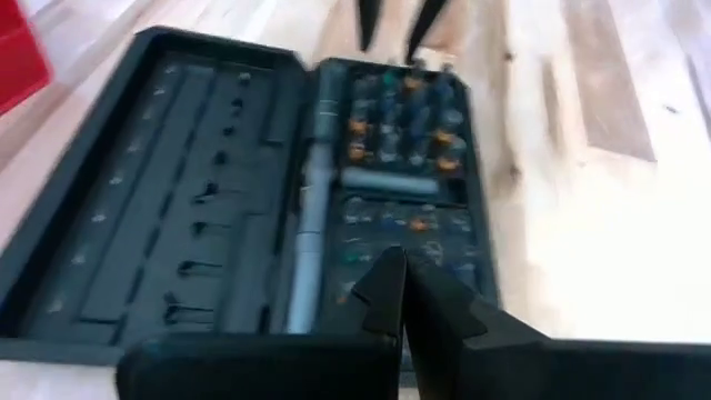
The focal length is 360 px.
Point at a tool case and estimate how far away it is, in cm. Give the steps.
Position in the image: (240, 182)
Endpoints: (31, 210), (475, 145)
Apparent size = sqrt((475 - 31)^2 + (210 - 145)^2) = 449 px
True size: about 19.8 cm
Distance = focal length * true size / apparent size = 360 * 19.8 / 449 = 15.9 cm
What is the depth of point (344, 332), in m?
0.058
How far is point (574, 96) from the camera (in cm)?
24.7
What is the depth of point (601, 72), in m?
0.266
